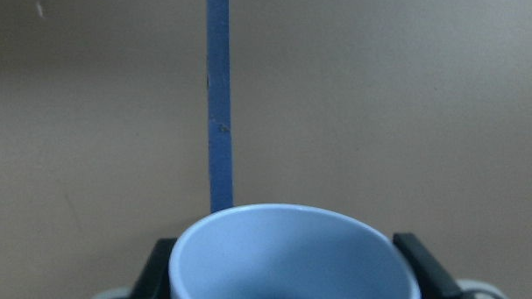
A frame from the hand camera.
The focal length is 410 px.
What translation, sideways and vertical only, points the jaws at the cup?
=> The offset is 0.5 cm to the left and 0.4 cm down.
What's the range from the camera to the cup?
=> Close to 16.3 cm.
